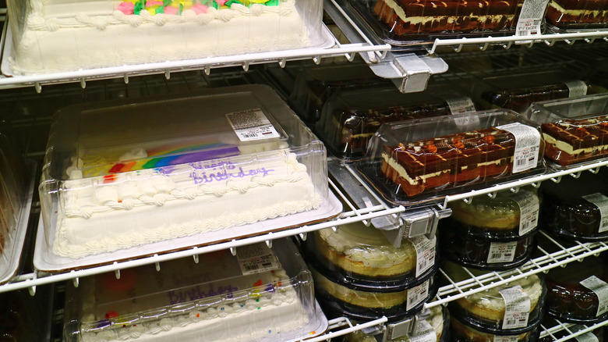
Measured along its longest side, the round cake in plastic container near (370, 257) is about 20.9 centimeters.
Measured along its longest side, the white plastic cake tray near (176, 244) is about 42.4 centimeters.
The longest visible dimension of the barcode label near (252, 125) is 8.5 centimeters.
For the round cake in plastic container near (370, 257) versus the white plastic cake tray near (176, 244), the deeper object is the round cake in plastic container.
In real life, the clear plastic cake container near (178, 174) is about 41.6 centimeters long.
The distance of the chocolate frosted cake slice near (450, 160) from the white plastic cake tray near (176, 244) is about 43.7 centimeters.
